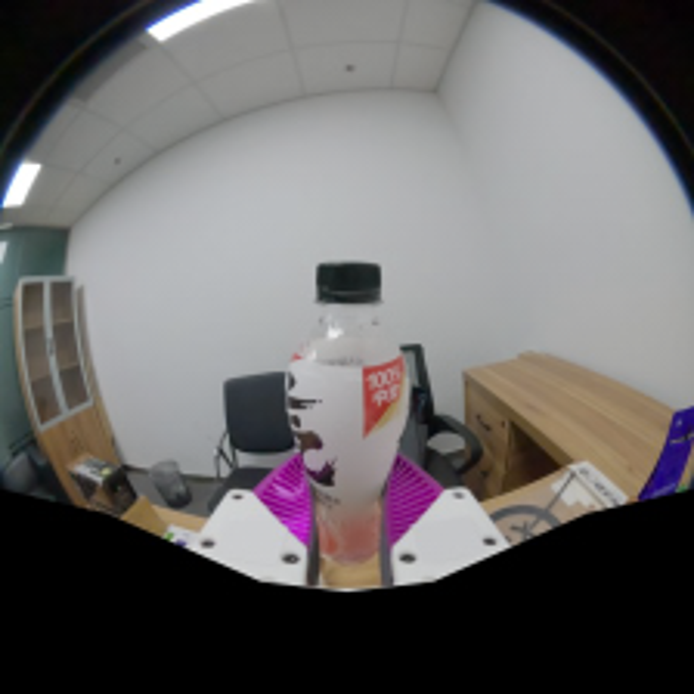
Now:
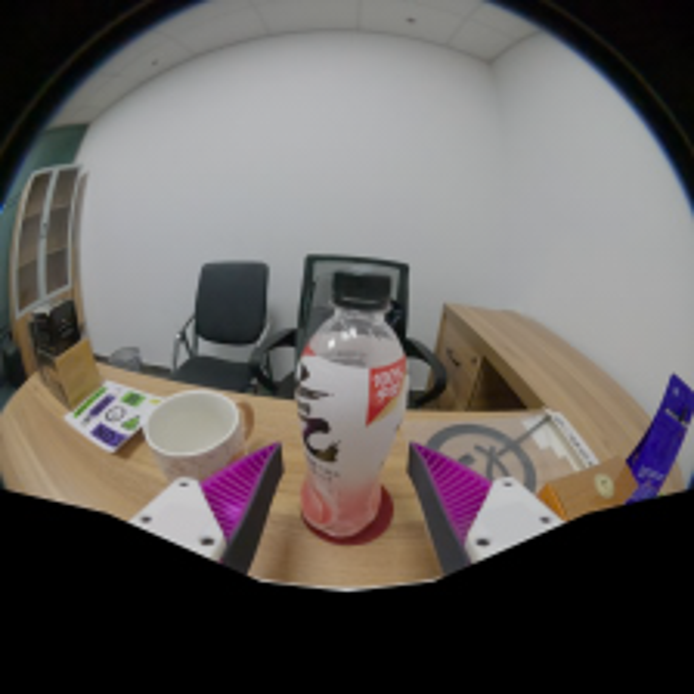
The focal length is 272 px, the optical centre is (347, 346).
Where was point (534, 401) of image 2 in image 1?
[563, 457]
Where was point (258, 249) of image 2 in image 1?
[275, 357]
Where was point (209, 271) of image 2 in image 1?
[232, 386]
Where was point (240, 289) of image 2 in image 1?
[266, 401]
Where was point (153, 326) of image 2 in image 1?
[186, 439]
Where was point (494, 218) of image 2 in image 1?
[488, 264]
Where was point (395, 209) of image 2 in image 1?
[393, 287]
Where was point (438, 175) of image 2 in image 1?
[425, 239]
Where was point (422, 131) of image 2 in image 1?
[398, 198]
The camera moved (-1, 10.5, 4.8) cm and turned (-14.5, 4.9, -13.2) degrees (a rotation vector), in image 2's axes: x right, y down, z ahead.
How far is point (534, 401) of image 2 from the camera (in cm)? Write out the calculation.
Same point in image 1: (563, 457)
Lens distortion: too large to triangulate
Estimated depth ~ 43.9 cm
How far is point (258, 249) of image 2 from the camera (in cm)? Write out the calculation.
Same point in image 1: (275, 357)
Lens distortion: too large to triangulate
Estimated depth ~ 134.6 cm
